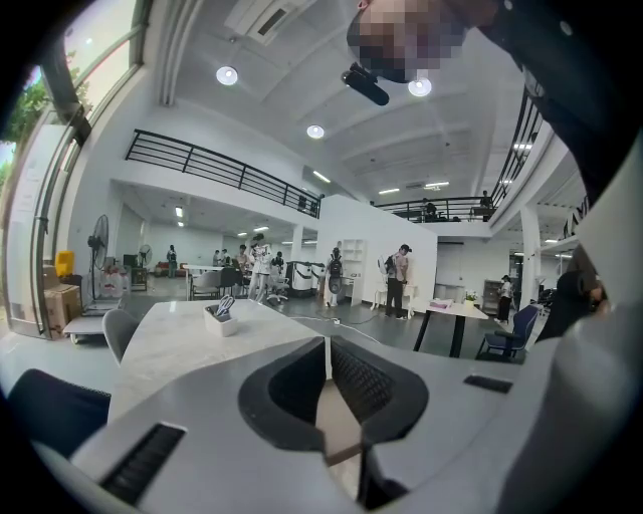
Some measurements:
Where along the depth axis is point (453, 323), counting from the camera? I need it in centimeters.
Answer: 246.1 cm
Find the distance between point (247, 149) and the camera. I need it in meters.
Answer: 3.496 m
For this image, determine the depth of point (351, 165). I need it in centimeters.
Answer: 627.8 cm
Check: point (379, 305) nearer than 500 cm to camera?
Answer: yes
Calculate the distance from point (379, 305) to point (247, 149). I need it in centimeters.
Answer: 571.6 cm
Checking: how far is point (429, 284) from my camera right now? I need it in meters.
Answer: 3.056 m
